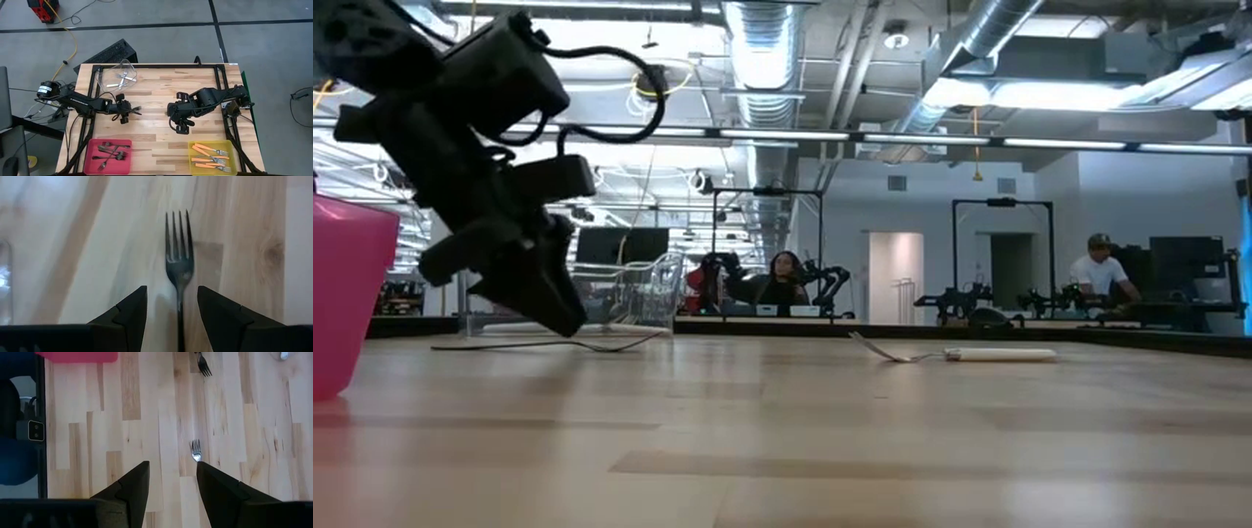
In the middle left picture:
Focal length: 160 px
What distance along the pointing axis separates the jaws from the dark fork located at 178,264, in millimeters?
About 33mm.

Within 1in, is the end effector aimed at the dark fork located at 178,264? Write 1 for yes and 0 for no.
1

